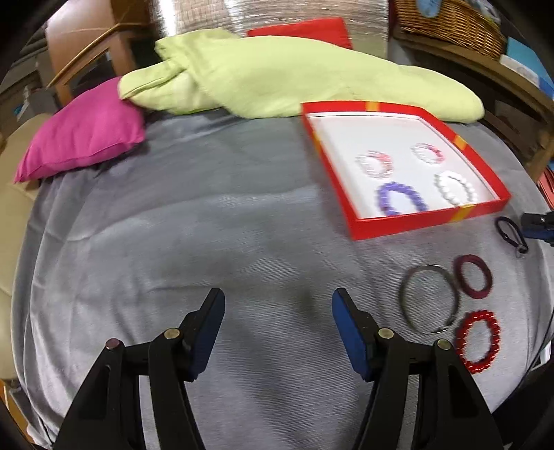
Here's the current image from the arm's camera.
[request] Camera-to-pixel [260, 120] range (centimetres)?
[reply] 35.5 centimeters
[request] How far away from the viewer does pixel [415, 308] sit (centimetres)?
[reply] 13.8 centimeters
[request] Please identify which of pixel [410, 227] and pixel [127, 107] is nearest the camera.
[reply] pixel [410, 227]
